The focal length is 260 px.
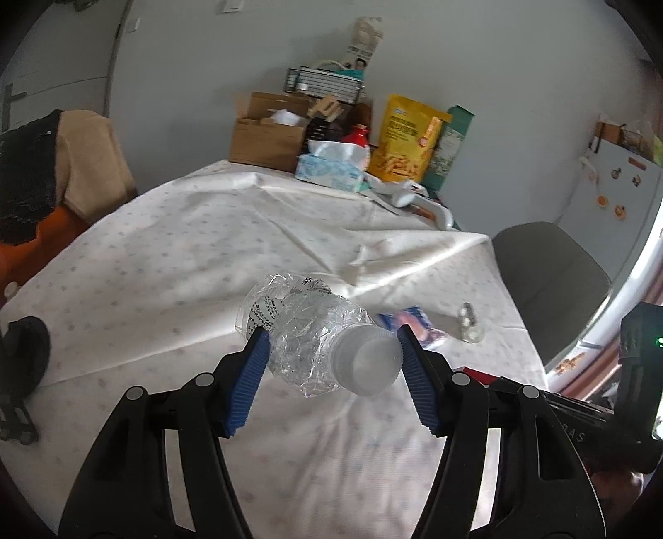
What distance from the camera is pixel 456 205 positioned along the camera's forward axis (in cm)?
98.3

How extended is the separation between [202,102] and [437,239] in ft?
3.705

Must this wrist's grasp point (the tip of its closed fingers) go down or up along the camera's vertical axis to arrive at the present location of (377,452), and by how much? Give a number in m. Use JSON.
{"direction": "down", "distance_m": 0.105}

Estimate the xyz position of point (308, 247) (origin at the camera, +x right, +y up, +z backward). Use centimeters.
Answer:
(-3.0, 2.5, -33.9)

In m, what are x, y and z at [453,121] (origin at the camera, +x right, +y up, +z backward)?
(0.447, 0.530, -0.749)

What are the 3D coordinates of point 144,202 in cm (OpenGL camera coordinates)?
(-28.8, 9.7, -30.7)

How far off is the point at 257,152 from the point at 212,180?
0.569 ft

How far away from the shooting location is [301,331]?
0.428ft

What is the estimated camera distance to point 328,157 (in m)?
0.526

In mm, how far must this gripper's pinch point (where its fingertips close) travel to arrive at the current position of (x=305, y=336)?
13

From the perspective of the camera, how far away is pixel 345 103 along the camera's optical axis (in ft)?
2.458

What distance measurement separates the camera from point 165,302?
7.94 inches

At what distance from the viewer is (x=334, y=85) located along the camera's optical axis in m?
0.693

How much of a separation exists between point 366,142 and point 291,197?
1.066 ft

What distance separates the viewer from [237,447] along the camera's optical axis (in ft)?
0.428

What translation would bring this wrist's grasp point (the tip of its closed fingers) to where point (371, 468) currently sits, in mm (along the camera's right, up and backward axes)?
(30, -112, -9)

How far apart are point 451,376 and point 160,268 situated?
27.8 centimetres

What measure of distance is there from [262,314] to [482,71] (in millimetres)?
1141

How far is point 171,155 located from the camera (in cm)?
101.8

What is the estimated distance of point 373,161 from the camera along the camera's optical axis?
770mm

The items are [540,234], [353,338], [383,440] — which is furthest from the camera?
[540,234]

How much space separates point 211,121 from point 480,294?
1.189 metres

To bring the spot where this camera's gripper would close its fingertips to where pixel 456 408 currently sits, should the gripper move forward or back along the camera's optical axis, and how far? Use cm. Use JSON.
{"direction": "back", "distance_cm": 6.7}

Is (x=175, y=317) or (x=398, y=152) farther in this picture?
(x=398, y=152)

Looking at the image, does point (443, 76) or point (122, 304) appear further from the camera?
point (443, 76)

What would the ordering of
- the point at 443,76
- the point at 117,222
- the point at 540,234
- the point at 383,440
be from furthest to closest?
the point at 443,76 > the point at 540,234 > the point at 117,222 > the point at 383,440

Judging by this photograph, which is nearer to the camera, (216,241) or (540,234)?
(216,241)
